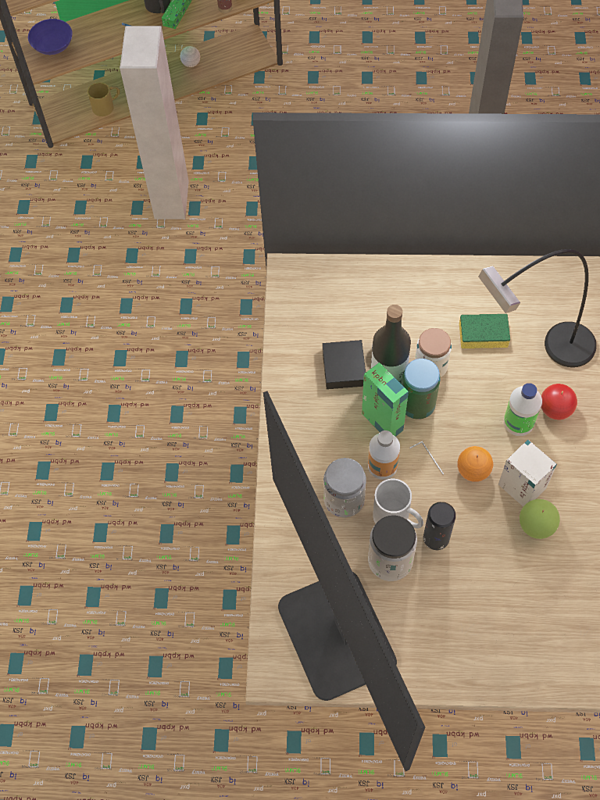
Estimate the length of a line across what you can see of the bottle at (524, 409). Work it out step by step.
True size ≈ 6.2 cm
Edges: (507, 404), (537, 414)
Size in the image = sqrt((537 - 507)^2 + (414 - 404)^2) = 32 px
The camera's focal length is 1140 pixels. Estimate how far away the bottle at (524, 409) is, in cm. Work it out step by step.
Distance from the camera = focal length * true size / size in the image = 1140 * 6.2 / 32 = 220.9 cm
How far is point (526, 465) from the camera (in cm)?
221.4
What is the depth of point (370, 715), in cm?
300.7
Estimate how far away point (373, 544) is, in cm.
213.2
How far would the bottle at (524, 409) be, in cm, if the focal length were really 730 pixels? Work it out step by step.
Distance from the camera = focal length * true size / size in the image = 730 * 6.2 / 32 = 141.4 cm
